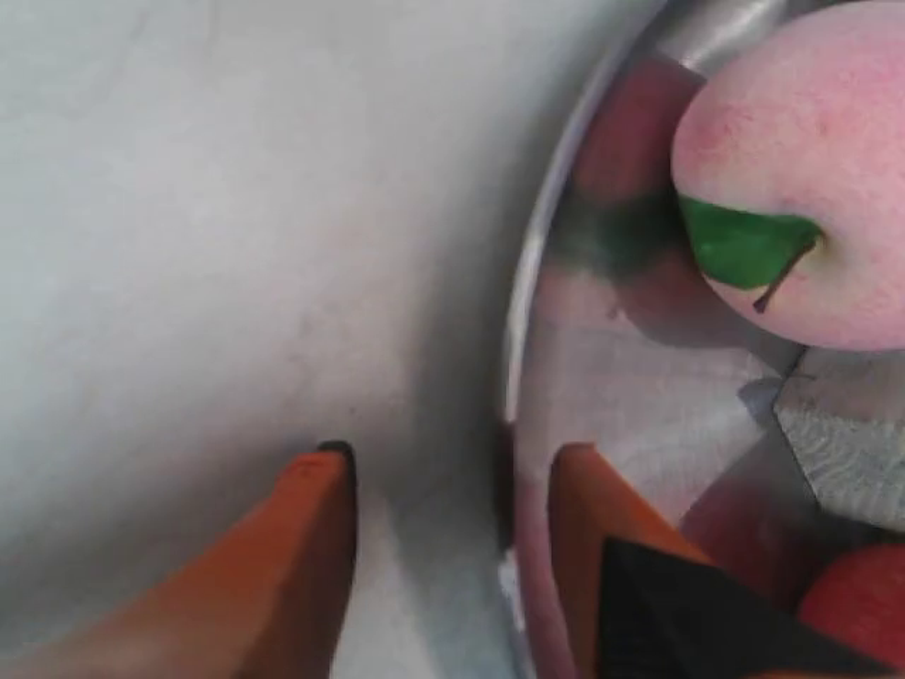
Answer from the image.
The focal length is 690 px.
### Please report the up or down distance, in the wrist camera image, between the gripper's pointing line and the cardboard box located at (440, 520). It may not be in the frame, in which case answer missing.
missing

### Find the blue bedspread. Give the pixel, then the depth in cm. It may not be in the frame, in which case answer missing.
missing

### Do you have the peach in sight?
Yes

